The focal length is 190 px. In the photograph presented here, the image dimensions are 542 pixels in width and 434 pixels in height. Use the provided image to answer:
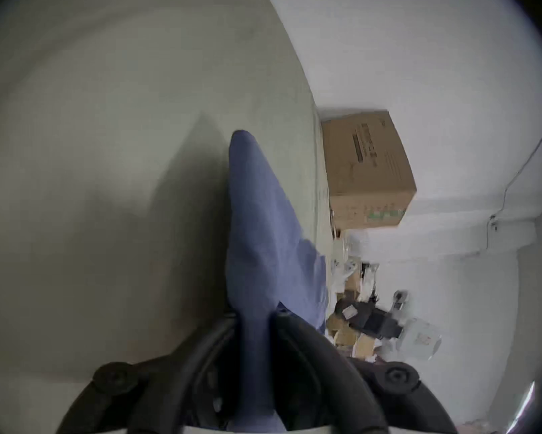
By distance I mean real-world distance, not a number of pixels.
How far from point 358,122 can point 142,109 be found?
132.6cm

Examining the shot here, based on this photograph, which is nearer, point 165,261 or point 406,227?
point 165,261

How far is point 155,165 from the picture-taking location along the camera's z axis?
8.5 centimetres

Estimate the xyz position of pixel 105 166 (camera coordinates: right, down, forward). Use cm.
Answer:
(-6.9, -2.2, 5.8)

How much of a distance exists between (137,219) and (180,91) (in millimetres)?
89

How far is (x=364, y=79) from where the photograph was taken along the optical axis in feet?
2.773

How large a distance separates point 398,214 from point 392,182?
0.312 metres

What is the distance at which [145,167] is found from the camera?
0.078m

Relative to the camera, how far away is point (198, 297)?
0.346 feet

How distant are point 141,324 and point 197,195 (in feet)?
0.267

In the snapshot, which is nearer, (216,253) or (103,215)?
(103,215)

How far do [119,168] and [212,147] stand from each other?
7.6cm

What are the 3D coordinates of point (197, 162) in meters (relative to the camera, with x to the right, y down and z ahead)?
(-0.047, -0.036, 0.115)

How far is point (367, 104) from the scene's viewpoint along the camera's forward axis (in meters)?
1.016

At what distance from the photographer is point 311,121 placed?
69.0cm

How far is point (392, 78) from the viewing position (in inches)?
30.86

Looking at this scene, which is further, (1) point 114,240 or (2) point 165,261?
(2) point 165,261

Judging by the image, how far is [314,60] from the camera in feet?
2.585

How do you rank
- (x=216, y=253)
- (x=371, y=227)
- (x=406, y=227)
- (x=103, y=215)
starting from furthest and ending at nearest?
(x=406, y=227) > (x=371, y=227) > (x=216, y=253) > (x=103, y=215)

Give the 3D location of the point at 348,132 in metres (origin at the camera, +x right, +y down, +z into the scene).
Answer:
(0.504, -0.540, 1.088)

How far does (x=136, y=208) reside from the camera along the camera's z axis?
0.238 ft

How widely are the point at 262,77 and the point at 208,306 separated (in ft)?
1.003

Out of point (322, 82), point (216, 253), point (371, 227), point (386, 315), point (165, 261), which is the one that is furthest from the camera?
point (371, 227)
